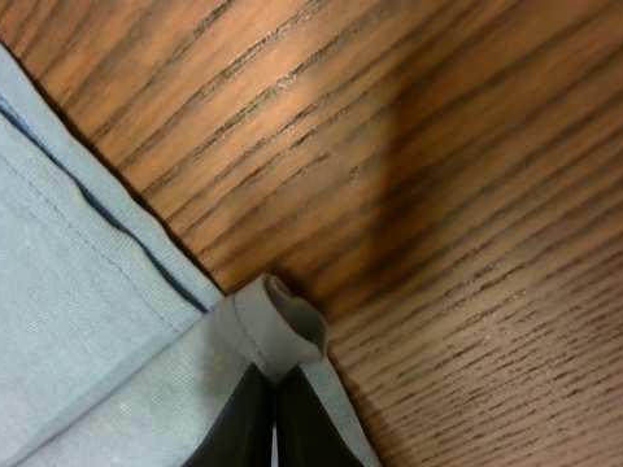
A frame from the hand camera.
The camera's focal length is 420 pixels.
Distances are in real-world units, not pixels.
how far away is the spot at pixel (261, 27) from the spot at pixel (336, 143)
roughly 2.7 centimeters
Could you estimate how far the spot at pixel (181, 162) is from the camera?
roughly 9.3 centimeters
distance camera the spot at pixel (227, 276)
roughly 10.1 centimeters
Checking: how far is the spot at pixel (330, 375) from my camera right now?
roughly 10.6 centimeters
